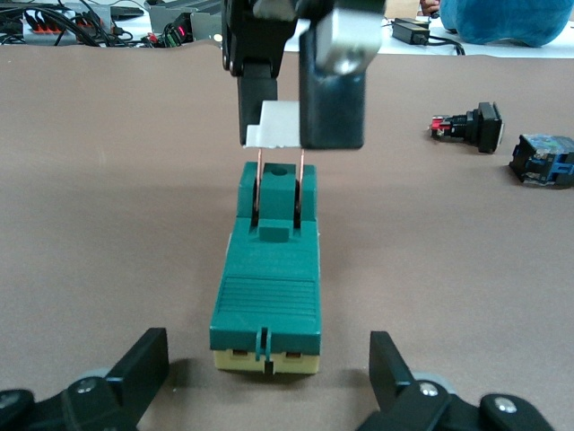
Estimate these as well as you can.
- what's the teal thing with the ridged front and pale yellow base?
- it looks like a knife switch with its blades raised.
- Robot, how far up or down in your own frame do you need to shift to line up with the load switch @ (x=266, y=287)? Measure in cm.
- up: 3.5cm
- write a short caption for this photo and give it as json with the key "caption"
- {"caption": "a green and cream electrical part on a brown work surface, with black robot grippers around it"}
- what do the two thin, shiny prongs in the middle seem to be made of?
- copper-coloured metal
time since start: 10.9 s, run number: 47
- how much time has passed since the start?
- 10.9 s
